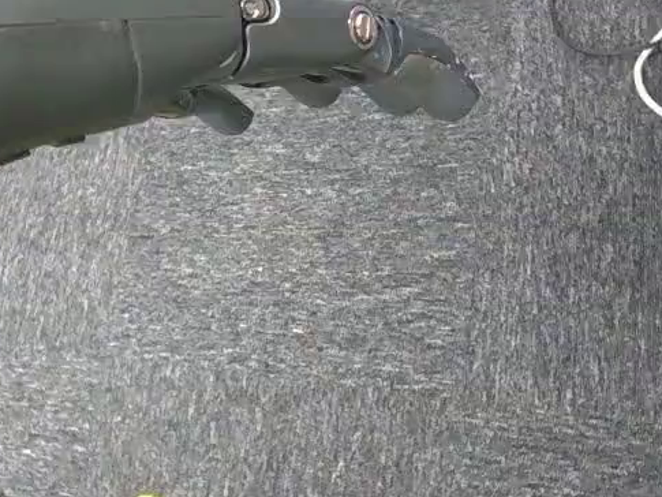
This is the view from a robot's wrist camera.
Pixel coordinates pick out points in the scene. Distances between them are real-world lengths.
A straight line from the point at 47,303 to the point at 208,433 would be 30 cm long.
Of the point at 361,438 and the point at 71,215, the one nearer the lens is the point at 361,438.
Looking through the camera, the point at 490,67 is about 60 cm away.
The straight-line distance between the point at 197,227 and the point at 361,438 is 31 cm.
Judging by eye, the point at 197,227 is 69 cm from the camera.
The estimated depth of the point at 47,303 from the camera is 75 cm.
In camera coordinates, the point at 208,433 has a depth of 61 cm.
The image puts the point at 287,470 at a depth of 57 cm.
